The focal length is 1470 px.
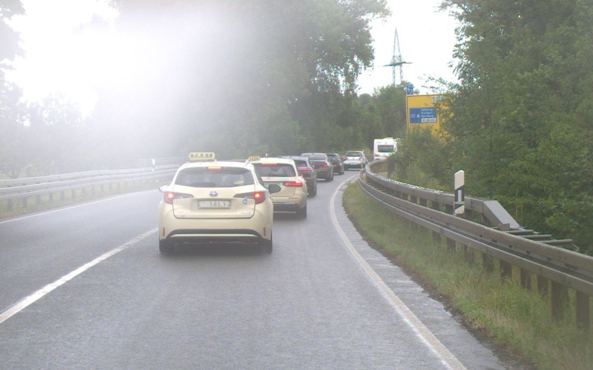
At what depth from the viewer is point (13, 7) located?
4462 cm

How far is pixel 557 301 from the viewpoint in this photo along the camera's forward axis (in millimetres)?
14187

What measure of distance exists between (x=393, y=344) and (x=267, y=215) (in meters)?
10.1

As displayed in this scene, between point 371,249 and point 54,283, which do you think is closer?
point 54,283

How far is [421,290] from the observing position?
16.5 m

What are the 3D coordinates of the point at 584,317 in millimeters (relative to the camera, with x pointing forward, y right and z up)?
(12824, 2490, -1139)

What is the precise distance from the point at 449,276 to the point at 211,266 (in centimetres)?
418

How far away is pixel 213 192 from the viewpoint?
71.6 ft

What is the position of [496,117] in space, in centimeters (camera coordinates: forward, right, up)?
(3539, 477, 160)

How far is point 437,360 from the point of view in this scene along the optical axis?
1105 centimetres

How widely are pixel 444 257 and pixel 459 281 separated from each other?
11.5 ft

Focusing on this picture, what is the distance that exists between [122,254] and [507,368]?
41.0ft

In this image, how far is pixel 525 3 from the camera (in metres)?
35.9

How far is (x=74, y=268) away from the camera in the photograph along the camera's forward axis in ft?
64.3

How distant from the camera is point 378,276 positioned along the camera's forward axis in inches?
731

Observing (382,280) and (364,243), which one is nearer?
(382,280)

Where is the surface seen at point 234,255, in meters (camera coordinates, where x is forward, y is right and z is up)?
(22.51, -0.95, -1.08)

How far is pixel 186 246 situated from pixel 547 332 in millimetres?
10792

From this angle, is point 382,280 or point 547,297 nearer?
point 547,297

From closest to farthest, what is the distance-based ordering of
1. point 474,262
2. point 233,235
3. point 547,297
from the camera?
point 547,297
point 474,262
point 233,235

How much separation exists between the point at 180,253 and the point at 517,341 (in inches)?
455

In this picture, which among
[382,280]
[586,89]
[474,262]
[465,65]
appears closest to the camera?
[382,280]

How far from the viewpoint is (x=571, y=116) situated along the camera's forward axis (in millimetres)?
20862
